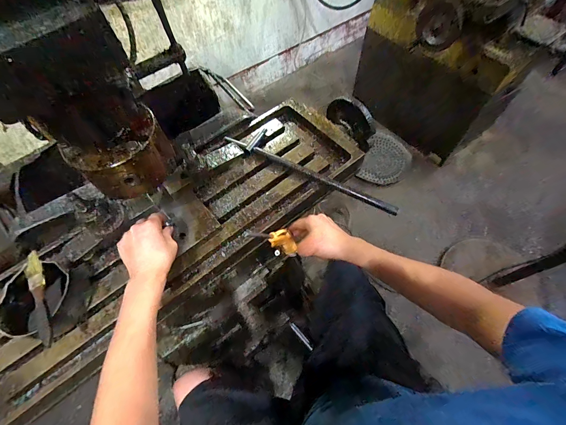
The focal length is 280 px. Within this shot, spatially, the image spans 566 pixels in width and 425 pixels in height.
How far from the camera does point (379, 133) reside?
172.8 cm

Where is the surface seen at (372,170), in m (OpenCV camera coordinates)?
(0.530, -0.247, 1.664)

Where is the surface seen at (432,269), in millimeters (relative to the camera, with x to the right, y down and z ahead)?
(225, 86, 421)

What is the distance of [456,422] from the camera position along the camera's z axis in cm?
24.6

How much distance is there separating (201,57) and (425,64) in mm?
1200

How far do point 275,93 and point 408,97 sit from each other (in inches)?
37.18

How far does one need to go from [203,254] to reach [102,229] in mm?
167

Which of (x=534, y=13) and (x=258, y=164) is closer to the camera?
(x=258, y=164)

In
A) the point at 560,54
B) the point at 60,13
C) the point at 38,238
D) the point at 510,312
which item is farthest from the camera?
the point at 560,54

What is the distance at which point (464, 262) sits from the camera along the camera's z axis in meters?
1.485

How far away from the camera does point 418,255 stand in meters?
1.573

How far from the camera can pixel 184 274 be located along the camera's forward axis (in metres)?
0.490

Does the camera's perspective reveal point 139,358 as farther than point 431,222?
No

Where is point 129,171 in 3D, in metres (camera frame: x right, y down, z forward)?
(-0.203, -0.054, 0.371)

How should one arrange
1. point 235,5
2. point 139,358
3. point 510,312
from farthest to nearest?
point 235,5
point 510,312
point 139,358

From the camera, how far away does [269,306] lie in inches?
37.28

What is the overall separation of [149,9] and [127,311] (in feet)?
4.869

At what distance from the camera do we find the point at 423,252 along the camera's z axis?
5.117ft

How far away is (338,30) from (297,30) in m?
0.479

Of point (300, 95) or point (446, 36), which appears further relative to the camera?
point (300, 95)

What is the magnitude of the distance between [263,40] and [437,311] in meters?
1.875

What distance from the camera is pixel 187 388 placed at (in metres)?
0.605

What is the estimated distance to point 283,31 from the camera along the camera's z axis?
180.6cm
